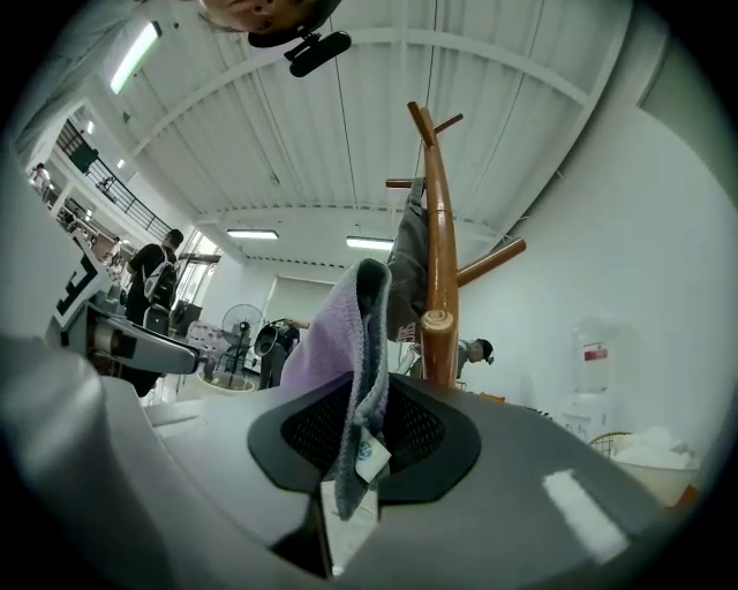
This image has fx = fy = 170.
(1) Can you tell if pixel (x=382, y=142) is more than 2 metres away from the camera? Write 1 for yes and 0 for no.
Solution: 0
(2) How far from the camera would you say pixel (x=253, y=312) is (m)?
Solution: 2.970 metres
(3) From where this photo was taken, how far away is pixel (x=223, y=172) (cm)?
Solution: 173.5 centimetres
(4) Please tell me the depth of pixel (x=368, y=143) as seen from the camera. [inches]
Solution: 55.0 inches
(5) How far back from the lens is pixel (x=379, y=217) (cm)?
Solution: 220.0 centimetres
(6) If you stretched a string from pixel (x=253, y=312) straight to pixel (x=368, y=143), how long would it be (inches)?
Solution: 130.0 inches
